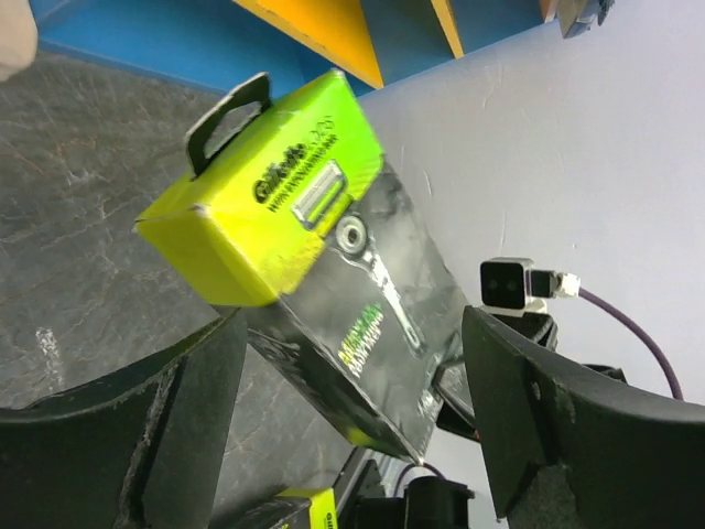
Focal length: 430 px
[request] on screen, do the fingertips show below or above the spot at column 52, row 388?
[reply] Above.
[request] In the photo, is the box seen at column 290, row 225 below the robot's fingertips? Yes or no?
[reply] No.
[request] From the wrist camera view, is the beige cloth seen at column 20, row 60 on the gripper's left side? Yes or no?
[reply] Yes.
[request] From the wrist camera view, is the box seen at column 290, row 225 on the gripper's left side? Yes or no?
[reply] Yes.
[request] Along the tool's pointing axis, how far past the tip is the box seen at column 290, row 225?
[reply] 39 millimeters.
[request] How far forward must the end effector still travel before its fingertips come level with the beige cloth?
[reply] 194 millimeters.
